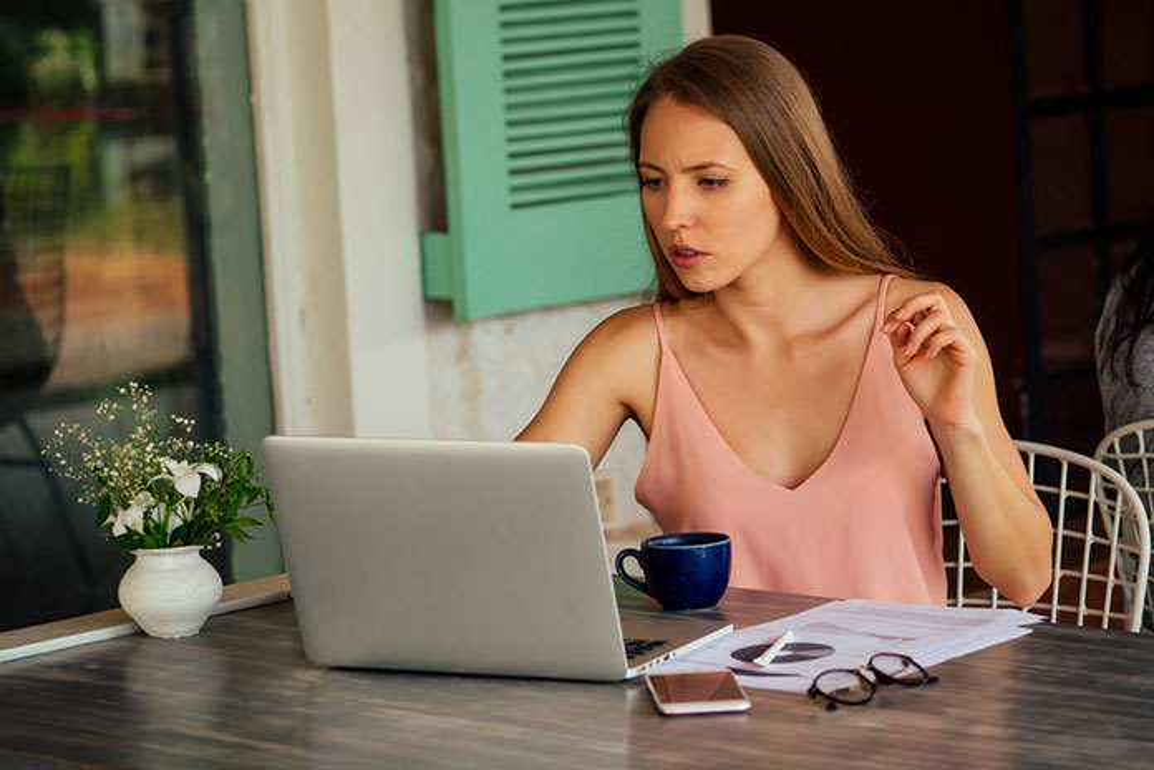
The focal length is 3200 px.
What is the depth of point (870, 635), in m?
3.064
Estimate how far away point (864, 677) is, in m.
2.932
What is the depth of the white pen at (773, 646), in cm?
302.6
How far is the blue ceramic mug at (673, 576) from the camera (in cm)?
319.2
